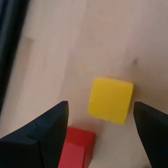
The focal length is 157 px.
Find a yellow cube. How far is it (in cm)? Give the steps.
Pixel: (111, 100)
Edges: (106, 120), (115, 79)
Size in pixels = sqrt((115 - 106)^2 + (120 - 79)^2) = 42 px
Physical size: about 3.0 cm
Distance = focal length * physical size / size in pixels = 157 * 3.0 / 42 = 11.2 cm
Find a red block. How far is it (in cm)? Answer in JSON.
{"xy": [76, 148], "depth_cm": 12.5}
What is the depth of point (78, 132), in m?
0.147
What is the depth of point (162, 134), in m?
0.076
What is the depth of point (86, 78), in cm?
14.6
